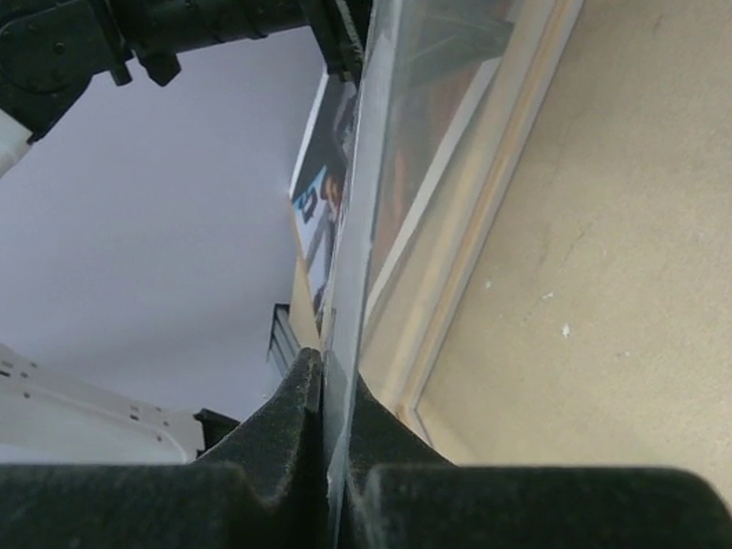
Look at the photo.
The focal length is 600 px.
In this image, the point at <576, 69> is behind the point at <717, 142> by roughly 7 cm.
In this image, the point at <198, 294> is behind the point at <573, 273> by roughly 49 cm.
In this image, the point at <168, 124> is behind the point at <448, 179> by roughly 29 cm.
